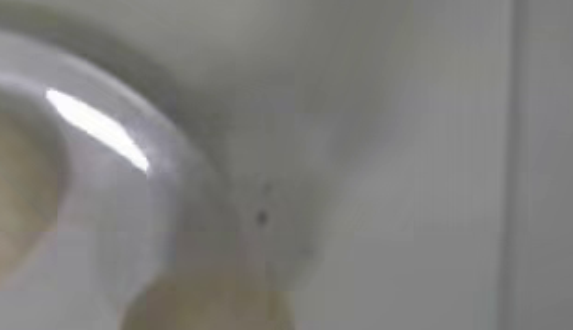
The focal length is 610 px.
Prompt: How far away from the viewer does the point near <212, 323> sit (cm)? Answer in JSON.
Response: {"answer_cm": 22.7}

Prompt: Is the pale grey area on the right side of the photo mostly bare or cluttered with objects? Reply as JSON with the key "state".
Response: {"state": "mostly bare"}

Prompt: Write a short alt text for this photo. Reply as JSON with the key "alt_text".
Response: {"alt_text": "Blurry close-up of a glossy, curved-rim object and rounded beige shapes against a pale grey surface"}

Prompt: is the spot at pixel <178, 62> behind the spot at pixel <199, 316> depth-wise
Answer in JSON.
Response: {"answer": true}

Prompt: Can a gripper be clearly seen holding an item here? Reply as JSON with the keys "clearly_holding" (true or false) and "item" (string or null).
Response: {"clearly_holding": false, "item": null}

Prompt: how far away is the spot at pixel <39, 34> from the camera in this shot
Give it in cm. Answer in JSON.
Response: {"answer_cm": 29.1}

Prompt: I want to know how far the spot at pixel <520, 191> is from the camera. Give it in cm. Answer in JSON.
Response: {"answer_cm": 38.6}

